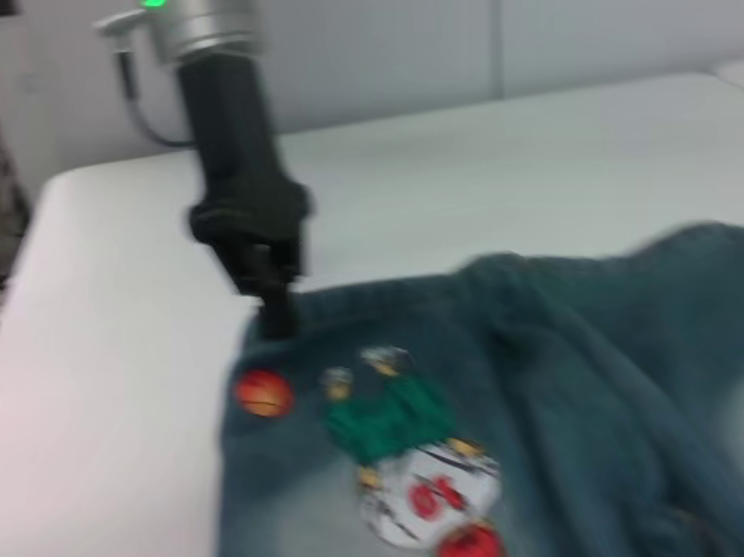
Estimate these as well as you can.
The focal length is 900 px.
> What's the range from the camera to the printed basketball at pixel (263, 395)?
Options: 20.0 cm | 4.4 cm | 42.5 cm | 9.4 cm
42.5 cm
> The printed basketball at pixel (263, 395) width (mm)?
27 mm
